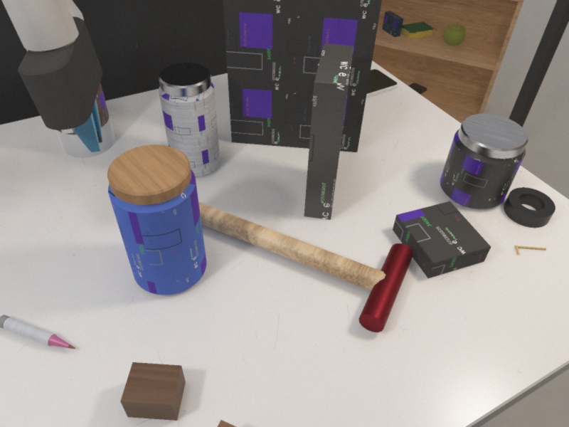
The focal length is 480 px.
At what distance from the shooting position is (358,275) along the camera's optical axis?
522 millimetres

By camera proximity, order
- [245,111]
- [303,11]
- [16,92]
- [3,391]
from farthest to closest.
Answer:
[16,92], [245,111], [303,11], [3,391]

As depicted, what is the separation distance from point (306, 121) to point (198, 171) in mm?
170

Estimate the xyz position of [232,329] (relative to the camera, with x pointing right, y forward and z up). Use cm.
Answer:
(-5.3, 49.5, -11.9)

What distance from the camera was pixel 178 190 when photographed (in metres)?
0.436

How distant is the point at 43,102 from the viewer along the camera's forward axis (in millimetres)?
445

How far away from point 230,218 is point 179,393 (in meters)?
0.215

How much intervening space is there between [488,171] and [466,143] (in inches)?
1.73

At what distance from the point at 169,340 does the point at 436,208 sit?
35.1 cm

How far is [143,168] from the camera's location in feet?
1.462

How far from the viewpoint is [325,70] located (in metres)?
0.502

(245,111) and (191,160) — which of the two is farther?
(245,111)

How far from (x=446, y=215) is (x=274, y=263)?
0.716 feet

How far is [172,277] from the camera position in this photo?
499 mm

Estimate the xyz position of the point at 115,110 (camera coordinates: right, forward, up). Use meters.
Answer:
(-0.277, 0.786, 0.169)

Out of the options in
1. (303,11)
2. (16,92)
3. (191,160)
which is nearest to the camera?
(303,11)

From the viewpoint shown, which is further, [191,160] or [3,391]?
[191,160]

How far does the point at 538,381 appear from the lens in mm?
463

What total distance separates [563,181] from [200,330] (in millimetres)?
1587

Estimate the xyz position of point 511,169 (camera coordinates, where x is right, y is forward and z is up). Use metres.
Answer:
(0.278, 0.587, 0.054)

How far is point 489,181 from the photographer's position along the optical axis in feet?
1.956

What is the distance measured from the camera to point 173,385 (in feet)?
1.367

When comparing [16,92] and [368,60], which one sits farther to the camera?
[16,92]
